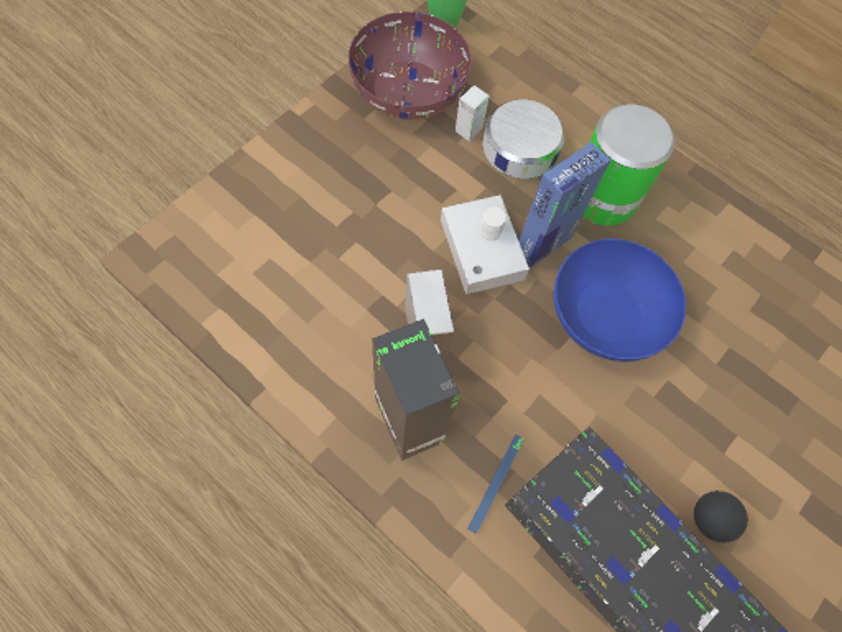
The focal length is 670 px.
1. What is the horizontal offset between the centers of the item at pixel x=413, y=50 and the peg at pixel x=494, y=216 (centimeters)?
21.6 cm
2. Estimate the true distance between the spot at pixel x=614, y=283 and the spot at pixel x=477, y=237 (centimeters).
14.7 cm
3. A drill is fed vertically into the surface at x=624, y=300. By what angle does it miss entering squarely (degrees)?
1°
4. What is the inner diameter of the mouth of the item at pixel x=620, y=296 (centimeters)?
12.2 cm
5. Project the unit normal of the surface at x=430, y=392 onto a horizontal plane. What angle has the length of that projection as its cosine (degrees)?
90°
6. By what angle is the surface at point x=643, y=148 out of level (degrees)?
0°
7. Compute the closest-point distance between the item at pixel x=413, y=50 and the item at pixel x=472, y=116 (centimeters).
1.1 cm
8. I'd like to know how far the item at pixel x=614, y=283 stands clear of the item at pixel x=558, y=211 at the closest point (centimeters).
2.2 cm
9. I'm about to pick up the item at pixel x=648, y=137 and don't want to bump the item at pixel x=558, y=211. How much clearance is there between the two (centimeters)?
2.4 cm
